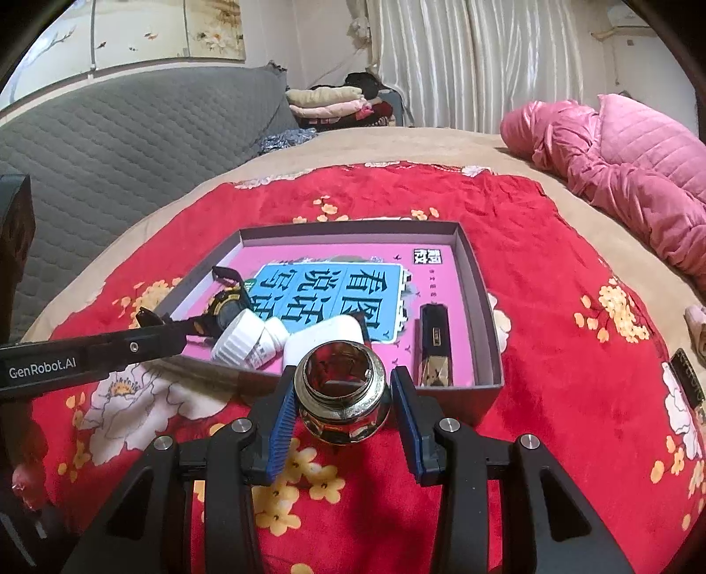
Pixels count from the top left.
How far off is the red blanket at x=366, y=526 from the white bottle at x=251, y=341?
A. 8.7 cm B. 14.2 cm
B. 14.2 cm
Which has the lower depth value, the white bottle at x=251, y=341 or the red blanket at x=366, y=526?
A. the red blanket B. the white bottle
A. the red blanket
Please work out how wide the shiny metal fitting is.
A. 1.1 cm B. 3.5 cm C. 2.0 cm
B. 3.5 cm
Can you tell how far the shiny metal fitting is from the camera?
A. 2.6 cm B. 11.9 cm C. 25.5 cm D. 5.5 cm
B. 11.9 cm
